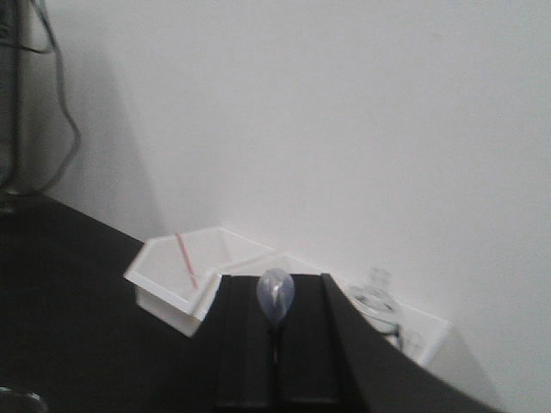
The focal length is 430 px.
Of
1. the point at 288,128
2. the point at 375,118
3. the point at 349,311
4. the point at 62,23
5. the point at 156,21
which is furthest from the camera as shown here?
the point at 62,23

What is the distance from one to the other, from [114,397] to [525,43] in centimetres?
72.9

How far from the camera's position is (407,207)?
69.9 centimetres

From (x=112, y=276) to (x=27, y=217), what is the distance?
1.358 ft

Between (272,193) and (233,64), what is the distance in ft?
0.914

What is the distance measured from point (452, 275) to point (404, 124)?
25.2 cm

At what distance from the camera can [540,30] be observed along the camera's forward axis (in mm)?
597

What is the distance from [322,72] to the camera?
771mm

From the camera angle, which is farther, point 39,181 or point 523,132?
point 39,181

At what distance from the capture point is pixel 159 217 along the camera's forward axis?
3.382ft

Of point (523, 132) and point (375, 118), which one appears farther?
point (375, 118)

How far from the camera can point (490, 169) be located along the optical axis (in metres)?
0.633

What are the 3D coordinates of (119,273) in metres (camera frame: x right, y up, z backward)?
(-0.319, -0.165, -0.875)

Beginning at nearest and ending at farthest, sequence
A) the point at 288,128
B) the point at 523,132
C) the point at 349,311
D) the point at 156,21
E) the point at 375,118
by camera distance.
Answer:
the point at 349,311 → the point at 523,132 → the point at 375,118 → the point at 288,128 → the point at 156,21

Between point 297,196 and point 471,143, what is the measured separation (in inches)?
12.35

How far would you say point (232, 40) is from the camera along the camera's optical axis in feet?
2.854

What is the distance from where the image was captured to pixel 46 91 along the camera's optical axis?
1236 mm

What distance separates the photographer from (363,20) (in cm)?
72.7

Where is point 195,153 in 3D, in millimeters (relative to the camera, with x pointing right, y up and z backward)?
(-177, 88, -948)

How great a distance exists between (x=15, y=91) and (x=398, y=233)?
0.936m

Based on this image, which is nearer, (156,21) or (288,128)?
(288,128)

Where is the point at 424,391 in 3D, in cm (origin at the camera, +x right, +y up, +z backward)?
(2.5, -3.3, -7.1)

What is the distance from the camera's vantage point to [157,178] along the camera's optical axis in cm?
102.3
